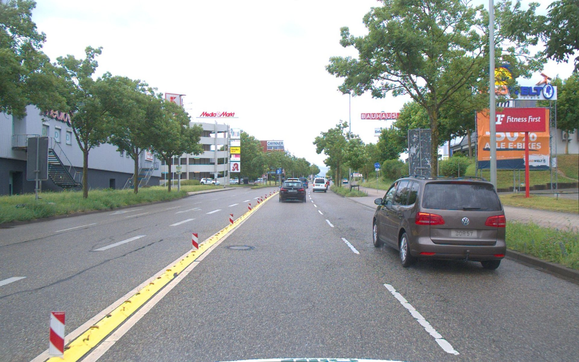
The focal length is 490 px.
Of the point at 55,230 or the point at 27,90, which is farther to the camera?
the point at 27,90

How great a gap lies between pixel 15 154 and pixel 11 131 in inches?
78.1

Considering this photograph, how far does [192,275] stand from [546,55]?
764 cm

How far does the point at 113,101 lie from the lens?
29253 millimetres

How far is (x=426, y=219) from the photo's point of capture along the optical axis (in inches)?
310

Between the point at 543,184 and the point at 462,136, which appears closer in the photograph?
the point at 543,184

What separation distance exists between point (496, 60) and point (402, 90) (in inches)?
213

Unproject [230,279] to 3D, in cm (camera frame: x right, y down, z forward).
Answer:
(-99, 150, 755)

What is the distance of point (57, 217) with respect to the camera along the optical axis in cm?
2179

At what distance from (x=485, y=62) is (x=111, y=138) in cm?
2911

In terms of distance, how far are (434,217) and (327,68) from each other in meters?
13.7

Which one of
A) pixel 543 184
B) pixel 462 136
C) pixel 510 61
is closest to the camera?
pixel 510 61

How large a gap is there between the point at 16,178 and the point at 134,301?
155ft

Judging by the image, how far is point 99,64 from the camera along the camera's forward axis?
30.8 m

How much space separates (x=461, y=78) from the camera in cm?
2194

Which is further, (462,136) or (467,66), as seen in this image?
(462,136)

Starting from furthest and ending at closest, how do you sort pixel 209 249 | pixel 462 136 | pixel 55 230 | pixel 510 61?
1. pixel 462 136
2. pixel 510 61
3. pixel 55 230
4. pixel 209 249

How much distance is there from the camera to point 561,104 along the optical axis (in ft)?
144

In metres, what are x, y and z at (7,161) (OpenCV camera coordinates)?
(-25.64, -1.44, 43.48)

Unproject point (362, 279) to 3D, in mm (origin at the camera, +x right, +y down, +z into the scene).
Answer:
(1087, 1523, 7712)

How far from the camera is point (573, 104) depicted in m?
44.2

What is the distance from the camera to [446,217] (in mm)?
7694

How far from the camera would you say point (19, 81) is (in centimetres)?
2046
